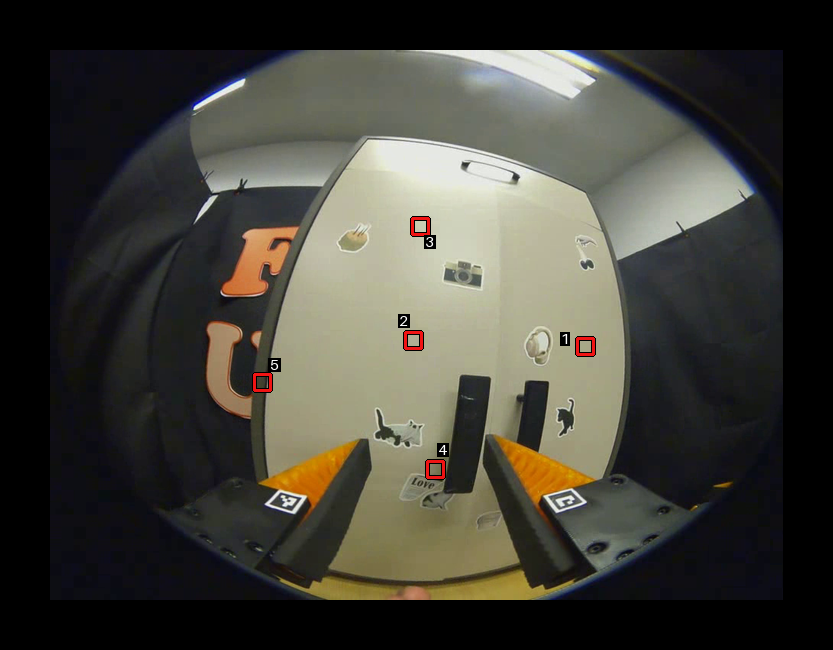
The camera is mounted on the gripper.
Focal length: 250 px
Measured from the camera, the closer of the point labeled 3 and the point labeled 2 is the point labeled 2.
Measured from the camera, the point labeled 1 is 28 cm away.
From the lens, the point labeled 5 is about 23 cm away.
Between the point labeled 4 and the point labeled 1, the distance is 27 cm.
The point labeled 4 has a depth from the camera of 23 cm.
